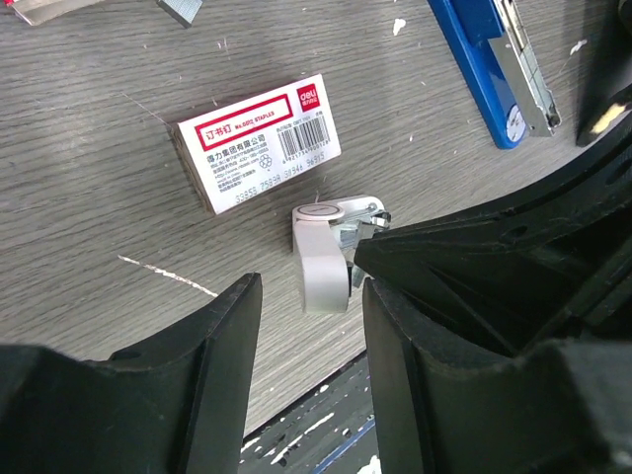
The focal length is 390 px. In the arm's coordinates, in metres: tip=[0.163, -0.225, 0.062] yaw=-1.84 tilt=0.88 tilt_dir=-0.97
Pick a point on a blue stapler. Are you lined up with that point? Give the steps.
Blue stapler: at (484, 30)
Going straight down, the gripper lands at: (310, 282)
Gap right in the image: about 0.142 m
Gap up in the image: about 0.117 m
Image right, in the arm's axes = (cos(yaw), sin(yaw)) = (cos(-1.84), sin(-1.84)) = (-0.266, -0.964)
Image up, in the arm's axes = (-sin(yaw), cos(yaw)) = (0.964, -0.266)
Move = gap right * image right + gap up * image up = 0.142 * (-0.266, -0.964) + 0.117 * (0.964, -0.266) = (0.075, -0.168) m
Goal = tip + move = (0.163, -0.225) + (0.075, -0.168) = (0.238, -0.393) m
Distance to move = sqrt(0.075^2 + (-0.168)^2) = 0.184 m
Lined up (within 0.02 m)? 0.184 >= 0.02, so no
